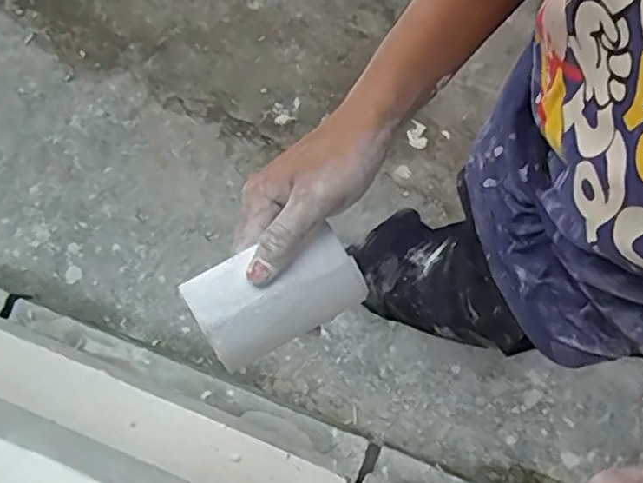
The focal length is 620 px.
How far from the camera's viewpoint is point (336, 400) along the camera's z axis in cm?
143.4

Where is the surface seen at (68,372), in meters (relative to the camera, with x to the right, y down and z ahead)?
(-0.280, 0.145, 0.710)

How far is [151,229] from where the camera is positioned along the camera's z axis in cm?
160.5

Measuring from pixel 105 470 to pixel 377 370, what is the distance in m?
1.064

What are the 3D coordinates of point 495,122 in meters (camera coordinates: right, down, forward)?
(0.167, -0.114, 0.585)

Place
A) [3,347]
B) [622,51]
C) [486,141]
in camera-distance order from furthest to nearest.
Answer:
[3,347] → [486,141] → [622,51]

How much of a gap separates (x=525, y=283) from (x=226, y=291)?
27.1 cm

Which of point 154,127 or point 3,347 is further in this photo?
point 154,127

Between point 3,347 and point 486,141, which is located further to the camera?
point 3,347

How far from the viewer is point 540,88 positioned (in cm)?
43.6

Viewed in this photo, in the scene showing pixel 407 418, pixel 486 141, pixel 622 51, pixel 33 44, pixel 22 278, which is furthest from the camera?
pixel 33 44

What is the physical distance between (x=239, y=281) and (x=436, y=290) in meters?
0.401

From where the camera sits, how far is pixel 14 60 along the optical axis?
1.724 meters

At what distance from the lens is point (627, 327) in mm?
439

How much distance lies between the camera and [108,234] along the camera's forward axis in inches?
63.21

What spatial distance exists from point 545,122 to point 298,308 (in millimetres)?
213

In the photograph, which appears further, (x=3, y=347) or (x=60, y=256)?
(x=60, y=256)

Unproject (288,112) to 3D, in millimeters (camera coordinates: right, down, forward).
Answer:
(-84, -333, 1616)

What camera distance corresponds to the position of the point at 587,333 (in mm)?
501

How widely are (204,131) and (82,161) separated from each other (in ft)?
1.075

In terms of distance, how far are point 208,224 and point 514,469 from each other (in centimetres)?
93.0

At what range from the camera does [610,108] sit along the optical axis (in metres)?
0.300

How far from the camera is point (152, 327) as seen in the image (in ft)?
4.987
